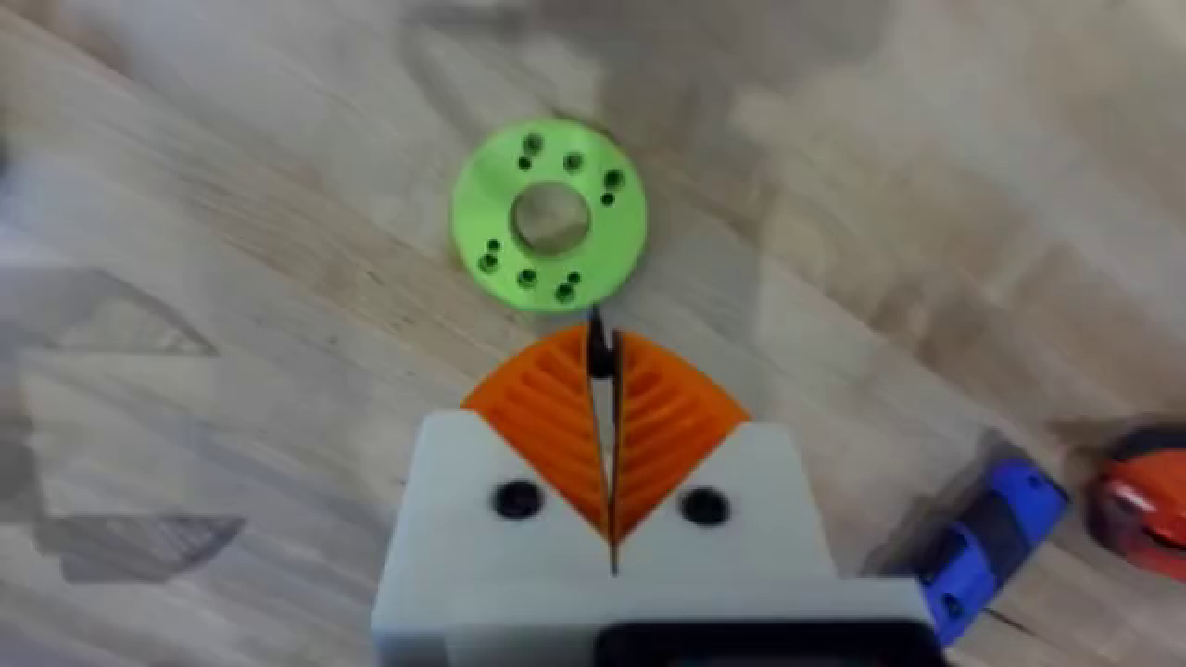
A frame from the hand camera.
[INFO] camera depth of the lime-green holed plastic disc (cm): 29.7
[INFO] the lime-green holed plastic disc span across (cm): 8.7
